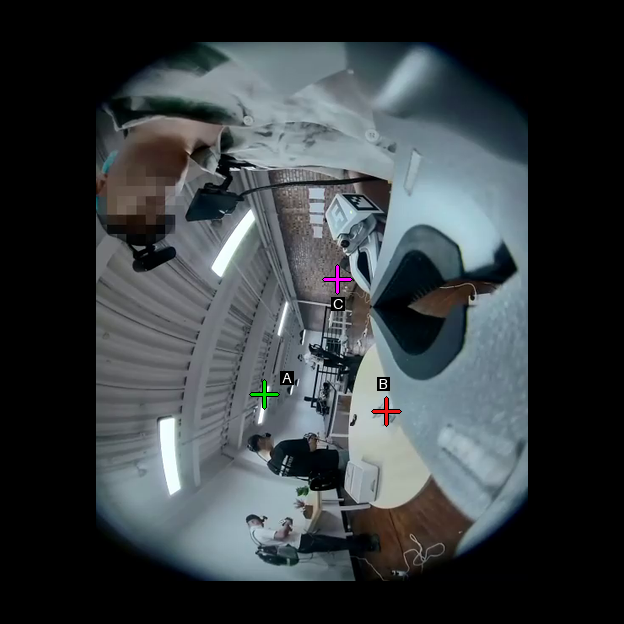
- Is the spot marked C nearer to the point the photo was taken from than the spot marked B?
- no
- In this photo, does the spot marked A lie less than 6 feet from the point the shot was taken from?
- no
